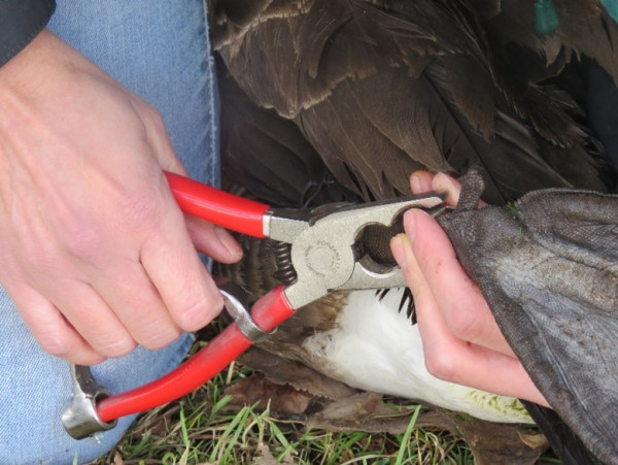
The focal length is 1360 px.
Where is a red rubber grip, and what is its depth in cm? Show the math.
Position in the image: (198, 363)
Endpoints: (103, 421), (288, 305)
Size in the image = √((288 − 103)² + (421 − 305)²) = 218 px
Physical size ≈ 9.0 cm
Distance = focal length × physical size ÷ size in the image = 1360 × 9.0 ÷ 218 = 56.1 cm
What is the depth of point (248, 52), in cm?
53.1
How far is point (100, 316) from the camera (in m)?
0.508
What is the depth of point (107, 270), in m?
0.491
